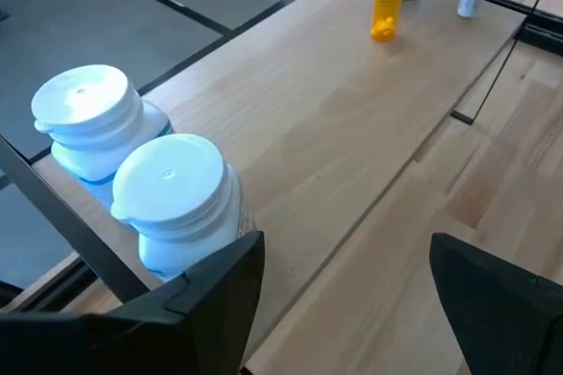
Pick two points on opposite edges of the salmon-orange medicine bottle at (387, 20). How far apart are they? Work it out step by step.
True size ~ 2.3 cm
Opposite edges: (372, 18), (398, 22)
Size in the image = sqrt((398 - 372)**2 + (22 - 18)**2) = 26 px
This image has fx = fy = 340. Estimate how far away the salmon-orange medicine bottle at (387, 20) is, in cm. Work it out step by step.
Distance from the camera = focal length * true size / size in the image = 340 * 2.3 / 26 = 30.1 cm
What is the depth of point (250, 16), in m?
2.15
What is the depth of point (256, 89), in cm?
27.0
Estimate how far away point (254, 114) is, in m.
0.26
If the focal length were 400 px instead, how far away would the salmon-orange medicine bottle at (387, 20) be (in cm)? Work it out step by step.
Distance from the camera = focal length * true size / size in the image = 400 * 2.3 / 26 = 35.4 cm
